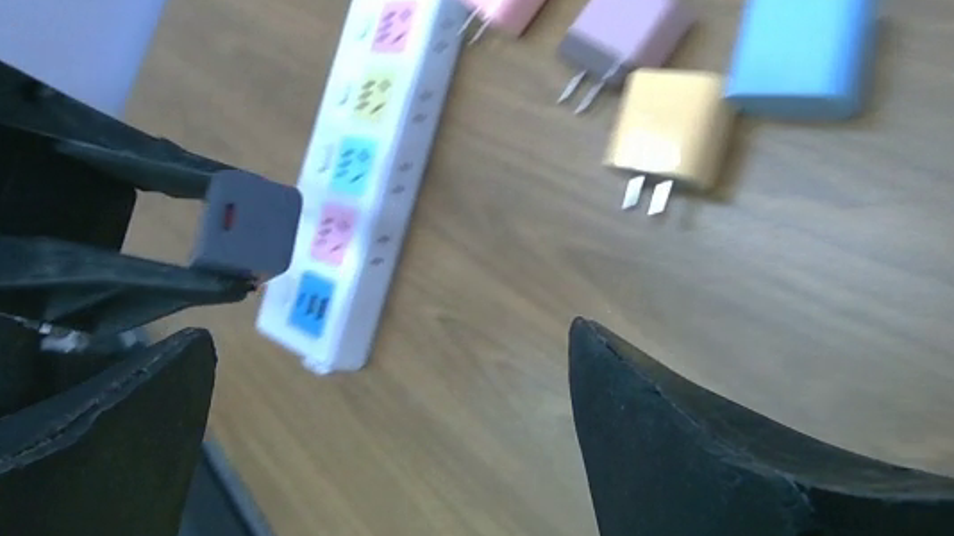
Relative to the jaws, the side-to-side position of the power strip at (374, 108) is 0.6 inches to the left.
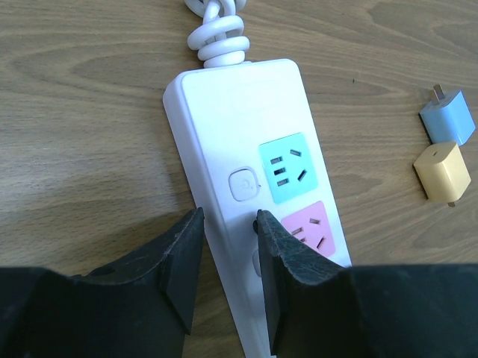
Relative to the jaws, the side-to-side position of the power strip at (224, 112) is 0.1 inches to the left.
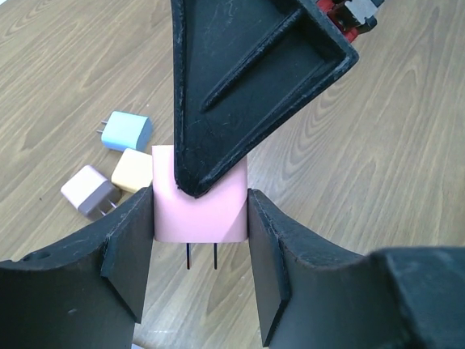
Relative to the jaws, the side-to-side position of the mauve plug at (89, 191) is 4.7 inches to the left.
